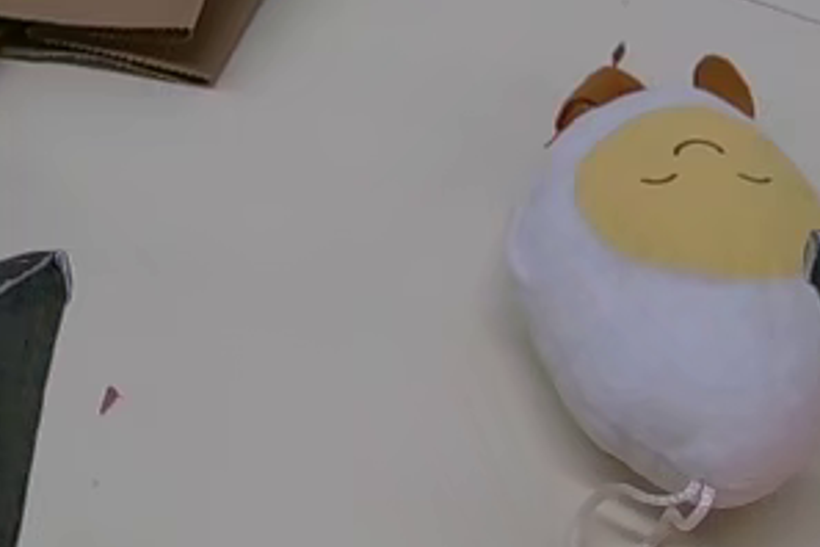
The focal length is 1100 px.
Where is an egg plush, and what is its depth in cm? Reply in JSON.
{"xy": [658, 244], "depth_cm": 19.4}
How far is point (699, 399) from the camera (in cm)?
18.3
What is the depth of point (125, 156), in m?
0.277
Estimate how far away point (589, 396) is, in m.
0.198
